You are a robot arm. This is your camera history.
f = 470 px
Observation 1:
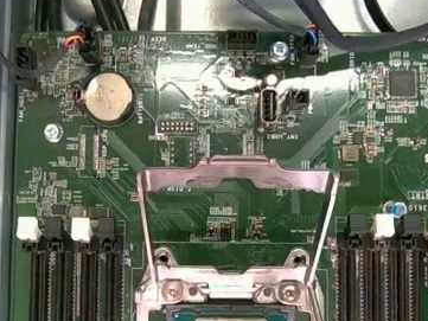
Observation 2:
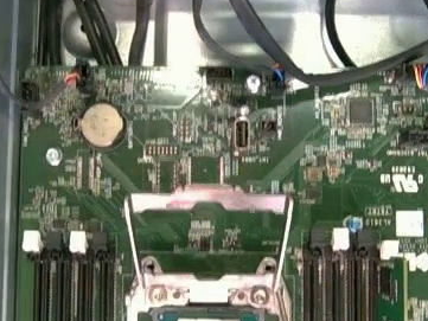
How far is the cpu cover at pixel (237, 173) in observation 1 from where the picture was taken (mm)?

140 mm

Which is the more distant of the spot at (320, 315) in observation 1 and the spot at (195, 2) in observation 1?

the spot at (195, 2) in observation 1

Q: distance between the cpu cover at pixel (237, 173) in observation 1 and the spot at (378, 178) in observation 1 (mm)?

83 mm

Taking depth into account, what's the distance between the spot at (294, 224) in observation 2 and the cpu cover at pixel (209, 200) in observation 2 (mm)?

41 mm

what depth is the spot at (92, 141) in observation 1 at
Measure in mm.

197 mm

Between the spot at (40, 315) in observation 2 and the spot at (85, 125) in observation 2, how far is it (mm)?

90 mm

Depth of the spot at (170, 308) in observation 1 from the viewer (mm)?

183 mm

